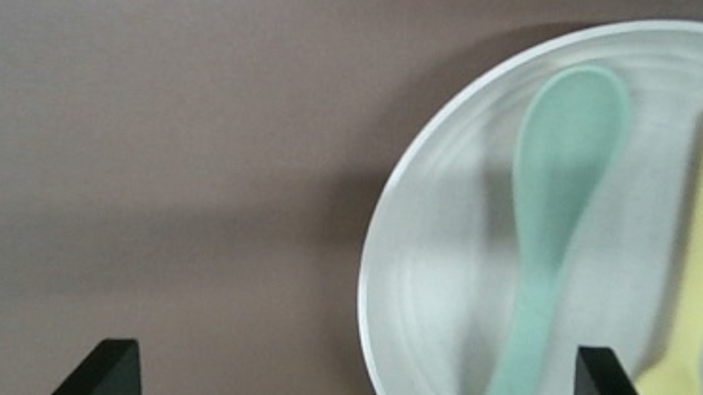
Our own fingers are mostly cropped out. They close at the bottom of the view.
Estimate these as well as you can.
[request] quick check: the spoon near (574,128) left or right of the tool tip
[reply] right
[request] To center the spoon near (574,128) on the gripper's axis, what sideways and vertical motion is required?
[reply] 6.8 centimeters right, 4.8 centimeters up
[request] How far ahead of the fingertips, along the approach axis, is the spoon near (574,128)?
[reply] approx. 9.2 centimeters
